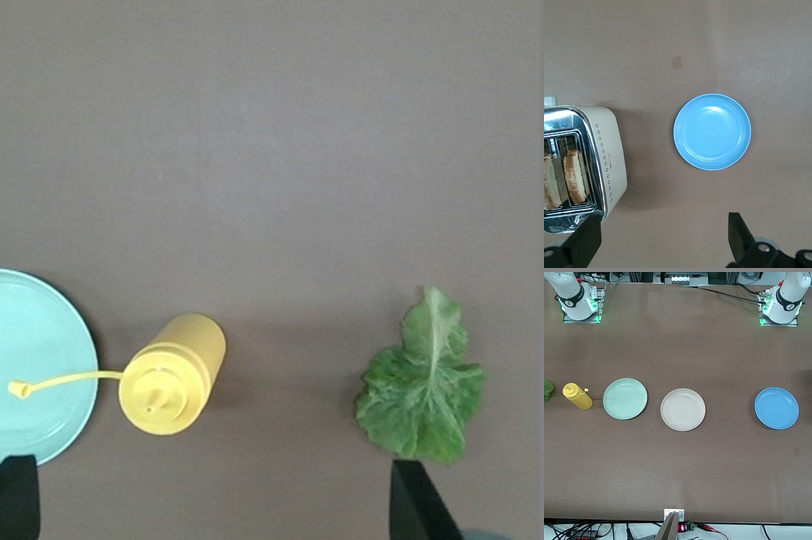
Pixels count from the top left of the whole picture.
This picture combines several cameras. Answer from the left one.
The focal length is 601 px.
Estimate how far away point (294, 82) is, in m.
0.57
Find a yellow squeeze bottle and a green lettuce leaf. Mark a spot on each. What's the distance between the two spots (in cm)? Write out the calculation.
Yellow squeeze bottle: at (169, 375), depth ≈ 41.2 cm
Green lettuce leaf: at (424, 387), depth ≈ 56.4 cm
Difference across the image ≈ 22.2 cm
Depth difference = 56.4 - 41.2 = 15.2 cm
Total distance = √(difference across the image² + depth difference²) = √(22.2² + 15.2²) = 26.9 cm
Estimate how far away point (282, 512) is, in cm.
59.7
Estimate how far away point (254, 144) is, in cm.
57.4
